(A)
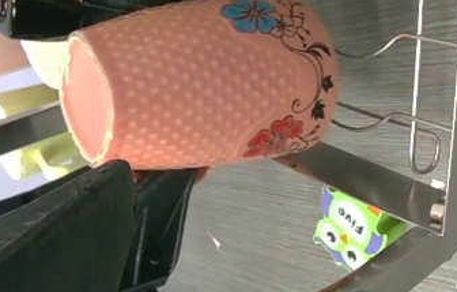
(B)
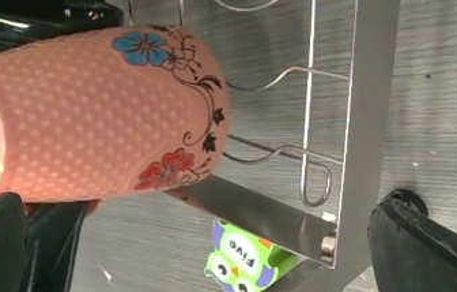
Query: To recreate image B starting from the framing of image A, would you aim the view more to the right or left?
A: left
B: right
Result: B: right
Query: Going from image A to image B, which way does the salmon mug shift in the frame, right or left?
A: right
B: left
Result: B: left
